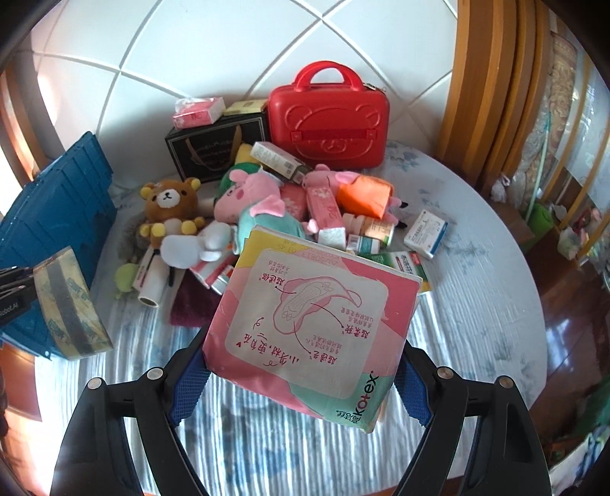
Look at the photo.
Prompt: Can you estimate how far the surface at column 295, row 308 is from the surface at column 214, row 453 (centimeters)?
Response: I get 34.3 cm.

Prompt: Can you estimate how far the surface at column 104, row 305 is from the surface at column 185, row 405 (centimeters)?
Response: I get 54.5 cm.

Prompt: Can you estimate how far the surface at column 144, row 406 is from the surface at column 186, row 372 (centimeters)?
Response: I get 2.3 cm.

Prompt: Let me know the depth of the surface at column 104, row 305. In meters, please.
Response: Somewhere near 0.406 m.

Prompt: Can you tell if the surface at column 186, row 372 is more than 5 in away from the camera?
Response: Nope.

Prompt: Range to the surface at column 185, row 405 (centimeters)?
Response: The surface at column 185, row 405 sits about 6.7 cm away.

